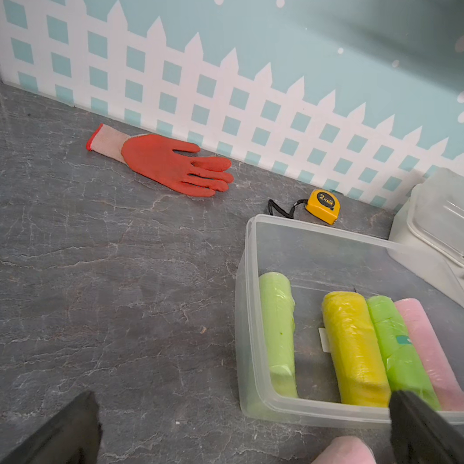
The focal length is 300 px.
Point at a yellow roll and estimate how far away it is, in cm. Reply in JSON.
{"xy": [355, 352], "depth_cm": 32.7}
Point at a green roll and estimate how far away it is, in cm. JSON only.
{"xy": [402, 363], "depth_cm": 33.8}
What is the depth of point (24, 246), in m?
0.331
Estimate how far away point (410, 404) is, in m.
0.086
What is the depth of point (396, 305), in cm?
40.9
